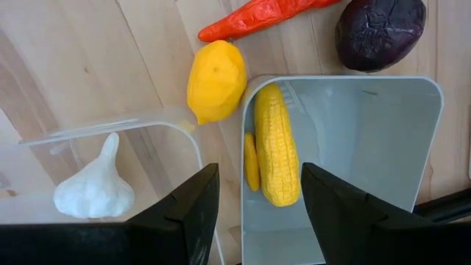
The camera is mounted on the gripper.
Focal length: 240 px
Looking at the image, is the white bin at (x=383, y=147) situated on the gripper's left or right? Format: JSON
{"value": "right"}
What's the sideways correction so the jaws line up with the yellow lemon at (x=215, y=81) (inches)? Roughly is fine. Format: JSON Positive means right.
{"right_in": -1}
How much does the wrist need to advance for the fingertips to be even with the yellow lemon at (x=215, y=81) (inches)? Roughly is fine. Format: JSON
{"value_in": 3}
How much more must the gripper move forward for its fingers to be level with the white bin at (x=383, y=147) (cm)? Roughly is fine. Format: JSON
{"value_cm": 10}
